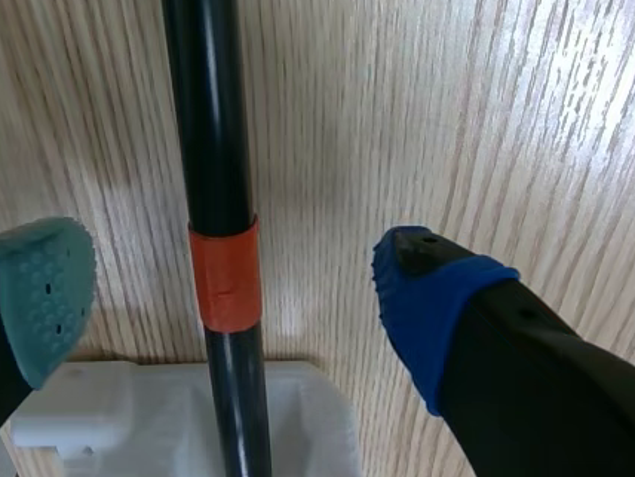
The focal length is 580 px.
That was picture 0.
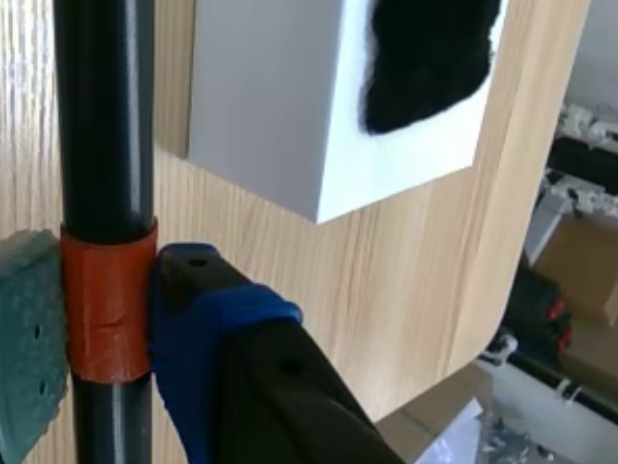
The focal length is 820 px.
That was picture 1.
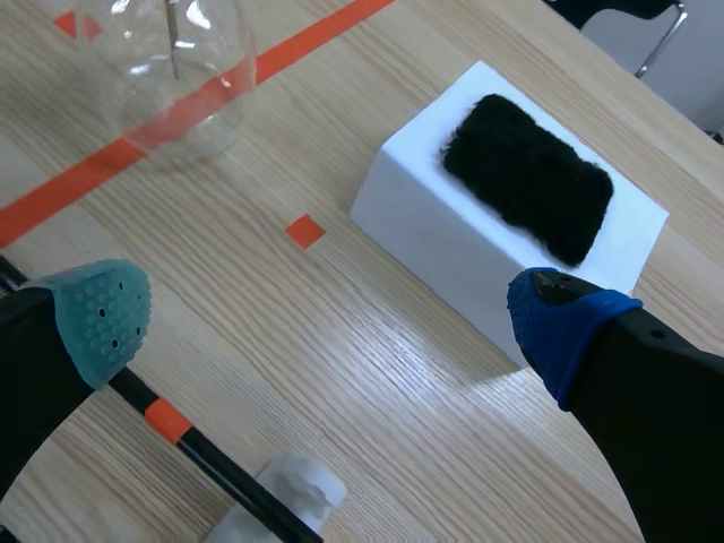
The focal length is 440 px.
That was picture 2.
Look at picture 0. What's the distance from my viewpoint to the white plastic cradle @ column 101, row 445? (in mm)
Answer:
137 mm.
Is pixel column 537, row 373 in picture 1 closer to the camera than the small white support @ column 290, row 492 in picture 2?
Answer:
No.
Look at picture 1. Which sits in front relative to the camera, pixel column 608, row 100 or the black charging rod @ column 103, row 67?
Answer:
The black charging rod @ column 103, row 67.
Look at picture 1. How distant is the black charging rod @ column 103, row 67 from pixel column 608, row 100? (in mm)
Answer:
2001 mm.
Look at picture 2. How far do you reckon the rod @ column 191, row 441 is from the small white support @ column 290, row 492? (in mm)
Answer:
53 mm.
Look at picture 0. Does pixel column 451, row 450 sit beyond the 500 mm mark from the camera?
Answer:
No.
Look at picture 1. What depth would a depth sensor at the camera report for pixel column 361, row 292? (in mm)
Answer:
521 mm.
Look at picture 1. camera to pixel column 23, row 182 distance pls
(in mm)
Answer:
306 mm.
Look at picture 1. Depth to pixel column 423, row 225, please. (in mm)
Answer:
543 mm.
